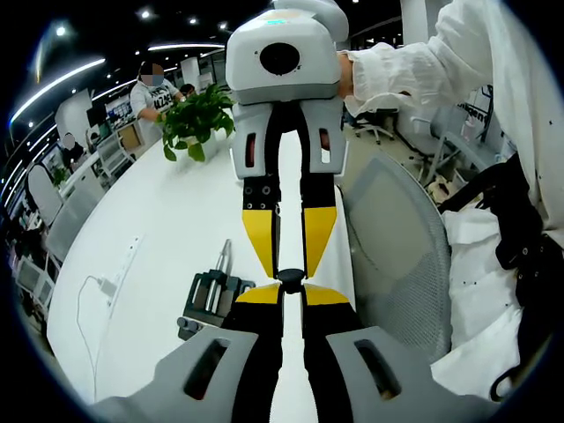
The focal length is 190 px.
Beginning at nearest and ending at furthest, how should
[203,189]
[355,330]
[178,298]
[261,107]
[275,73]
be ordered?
[355,330]
[275,73]
[261,107]
[178,298]
[203,189]

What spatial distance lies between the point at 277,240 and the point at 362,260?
290mm

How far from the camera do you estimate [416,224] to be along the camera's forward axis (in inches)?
10.16

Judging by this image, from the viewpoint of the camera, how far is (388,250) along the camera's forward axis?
0.302 meters

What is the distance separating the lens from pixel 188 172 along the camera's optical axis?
66.9 centimetres

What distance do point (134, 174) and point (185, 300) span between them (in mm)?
867

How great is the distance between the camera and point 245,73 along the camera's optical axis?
89 mm

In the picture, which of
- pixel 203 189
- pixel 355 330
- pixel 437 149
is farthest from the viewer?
pixel 437 149

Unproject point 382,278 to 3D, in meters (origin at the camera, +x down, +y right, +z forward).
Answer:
(0.134, 0.171, 0.289)

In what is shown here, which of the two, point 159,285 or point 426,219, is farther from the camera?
point 159,285

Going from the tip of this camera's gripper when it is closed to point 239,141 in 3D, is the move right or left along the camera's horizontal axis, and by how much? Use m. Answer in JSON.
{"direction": "left", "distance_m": 0.039}

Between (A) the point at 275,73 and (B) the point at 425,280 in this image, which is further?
(B) the point at 425,280

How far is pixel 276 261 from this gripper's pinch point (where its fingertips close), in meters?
0.025

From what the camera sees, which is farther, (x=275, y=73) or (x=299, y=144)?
(x=299, y=144)

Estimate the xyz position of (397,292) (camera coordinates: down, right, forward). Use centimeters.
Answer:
(14.5, 18.1, 24.8)

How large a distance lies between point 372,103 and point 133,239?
0.678 meters

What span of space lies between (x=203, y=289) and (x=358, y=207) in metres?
0.375

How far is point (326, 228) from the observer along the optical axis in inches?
4.52

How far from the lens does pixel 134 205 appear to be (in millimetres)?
550

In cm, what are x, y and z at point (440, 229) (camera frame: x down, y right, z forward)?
(3.6, 22.6, 20.8)

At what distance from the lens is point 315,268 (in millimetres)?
115

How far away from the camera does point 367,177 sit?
1.286ft

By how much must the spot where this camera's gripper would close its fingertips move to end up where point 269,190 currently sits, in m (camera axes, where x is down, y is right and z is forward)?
(-0.068, -0.016, 0.004)

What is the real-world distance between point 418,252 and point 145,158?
1340mm

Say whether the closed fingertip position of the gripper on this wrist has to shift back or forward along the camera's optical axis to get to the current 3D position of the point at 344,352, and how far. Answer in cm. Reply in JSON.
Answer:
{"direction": "back", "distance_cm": 6.8}

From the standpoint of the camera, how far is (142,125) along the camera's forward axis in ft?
3.660

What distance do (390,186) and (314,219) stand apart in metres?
0.285
